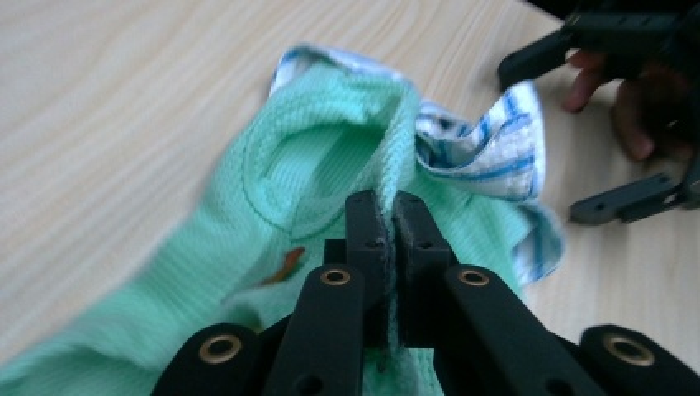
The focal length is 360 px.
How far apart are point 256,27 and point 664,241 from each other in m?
0.26

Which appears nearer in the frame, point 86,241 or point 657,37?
point 86,241

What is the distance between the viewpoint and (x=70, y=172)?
0.13 meters

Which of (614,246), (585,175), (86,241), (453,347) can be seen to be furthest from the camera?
(585,175)

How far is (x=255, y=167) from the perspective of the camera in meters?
0.14

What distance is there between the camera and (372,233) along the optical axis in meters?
0.08

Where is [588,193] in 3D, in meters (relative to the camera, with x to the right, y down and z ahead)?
(0.136, -0.002, 0.201)

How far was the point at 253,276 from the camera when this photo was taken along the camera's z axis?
115 mm

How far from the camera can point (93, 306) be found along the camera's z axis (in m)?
0.11

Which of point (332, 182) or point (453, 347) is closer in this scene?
point (453, 347)

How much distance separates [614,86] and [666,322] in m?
0.18

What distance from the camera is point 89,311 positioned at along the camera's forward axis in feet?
0.37

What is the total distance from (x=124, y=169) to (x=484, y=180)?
0.13 m

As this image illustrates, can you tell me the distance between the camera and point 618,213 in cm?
16.5

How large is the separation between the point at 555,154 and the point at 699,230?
0.305 ft

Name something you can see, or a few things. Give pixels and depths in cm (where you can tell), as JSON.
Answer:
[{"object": "green fabric", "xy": [314, 157], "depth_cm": 15.7}, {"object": "striped collar", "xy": [486, 152]}]

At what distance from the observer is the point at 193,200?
14.0 centimetres

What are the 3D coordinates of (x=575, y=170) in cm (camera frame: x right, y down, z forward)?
(13.4, -1.6, 20.9)
